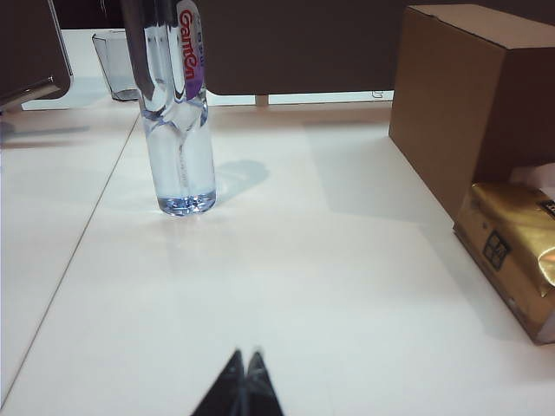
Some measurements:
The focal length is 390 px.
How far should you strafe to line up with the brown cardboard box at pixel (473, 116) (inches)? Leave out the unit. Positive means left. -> -6.9
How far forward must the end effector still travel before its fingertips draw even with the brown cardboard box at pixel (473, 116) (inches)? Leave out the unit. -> 11.4
